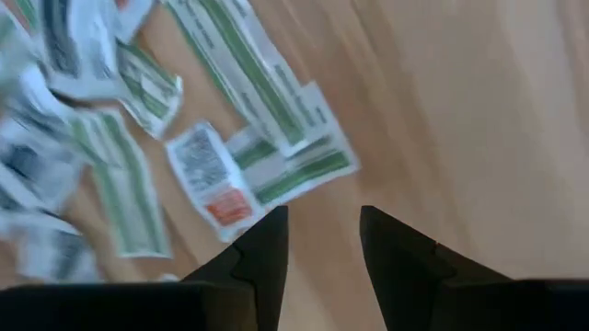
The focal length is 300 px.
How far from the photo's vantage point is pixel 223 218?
0.155 metres

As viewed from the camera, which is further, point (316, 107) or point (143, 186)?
point (143, 186)

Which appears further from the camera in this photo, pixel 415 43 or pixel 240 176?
pixel 240 176

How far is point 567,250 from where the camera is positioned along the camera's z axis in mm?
123

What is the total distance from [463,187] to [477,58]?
0.051 m

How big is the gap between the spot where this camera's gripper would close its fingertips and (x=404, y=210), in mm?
44

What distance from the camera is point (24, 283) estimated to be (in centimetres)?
20.9

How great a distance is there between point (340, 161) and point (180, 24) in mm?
94

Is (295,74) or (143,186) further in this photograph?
(143,186)

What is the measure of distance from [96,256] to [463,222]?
21.0 cm

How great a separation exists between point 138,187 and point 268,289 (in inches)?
4.86

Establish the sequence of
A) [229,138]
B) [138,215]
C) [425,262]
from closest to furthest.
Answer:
[425,262] → [229,138] → [138,215]

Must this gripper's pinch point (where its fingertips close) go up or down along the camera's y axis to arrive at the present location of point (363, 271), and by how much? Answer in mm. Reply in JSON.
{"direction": "down", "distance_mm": 34}

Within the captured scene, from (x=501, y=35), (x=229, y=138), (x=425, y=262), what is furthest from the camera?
(x=229, y=138)

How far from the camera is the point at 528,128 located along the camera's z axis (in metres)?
0.113

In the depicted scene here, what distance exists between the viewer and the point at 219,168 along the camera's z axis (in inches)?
5.76

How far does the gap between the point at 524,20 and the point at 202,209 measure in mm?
158

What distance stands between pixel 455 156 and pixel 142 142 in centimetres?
14.8

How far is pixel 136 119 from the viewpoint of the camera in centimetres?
14.6

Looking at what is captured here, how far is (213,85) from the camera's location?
0.449 ft

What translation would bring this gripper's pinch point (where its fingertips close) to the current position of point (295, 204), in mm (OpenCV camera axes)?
(-12, 0, 36)

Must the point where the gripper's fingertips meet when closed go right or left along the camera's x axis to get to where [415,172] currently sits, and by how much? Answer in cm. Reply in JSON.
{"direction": "right", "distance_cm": 3.9}

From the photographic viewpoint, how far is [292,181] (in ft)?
0.462

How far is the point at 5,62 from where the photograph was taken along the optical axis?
0.155m

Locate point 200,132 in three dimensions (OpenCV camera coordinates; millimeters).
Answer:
(-48, -16, 144)

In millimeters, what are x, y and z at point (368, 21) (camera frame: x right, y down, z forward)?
(27, -56, 115)

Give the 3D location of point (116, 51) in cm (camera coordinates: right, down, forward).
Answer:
(-8.4, -5.3, 13.6)
